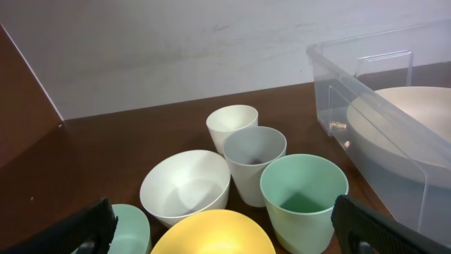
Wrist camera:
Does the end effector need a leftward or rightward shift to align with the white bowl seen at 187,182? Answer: left
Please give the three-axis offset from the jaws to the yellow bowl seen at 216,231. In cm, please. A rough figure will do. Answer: left: 1; down: 14; forward: 10
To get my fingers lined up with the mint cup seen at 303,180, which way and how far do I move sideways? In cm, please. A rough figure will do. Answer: right: 9
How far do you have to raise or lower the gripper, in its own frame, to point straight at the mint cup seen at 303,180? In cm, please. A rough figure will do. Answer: down: 9
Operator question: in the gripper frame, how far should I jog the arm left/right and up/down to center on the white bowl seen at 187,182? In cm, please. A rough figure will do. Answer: left: 6; down: 16
